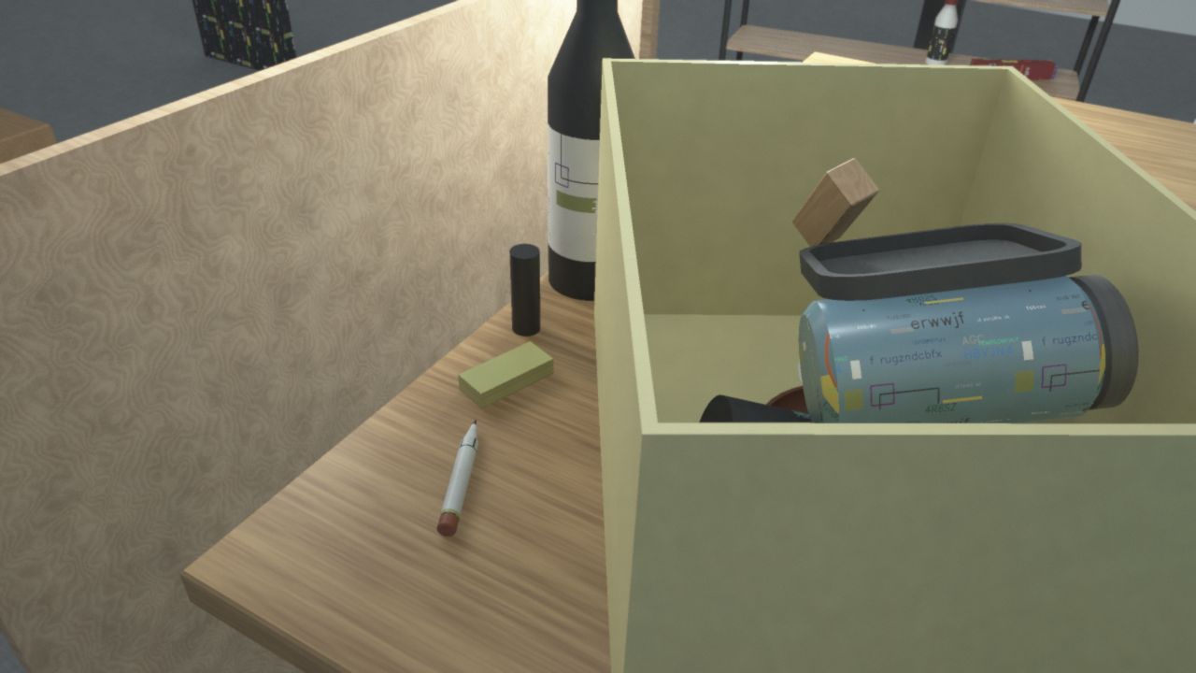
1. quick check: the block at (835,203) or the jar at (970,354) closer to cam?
the jar
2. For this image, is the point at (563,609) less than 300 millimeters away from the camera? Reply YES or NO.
NO
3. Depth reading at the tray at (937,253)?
~504 millimeters
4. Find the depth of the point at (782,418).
~460 millimeters
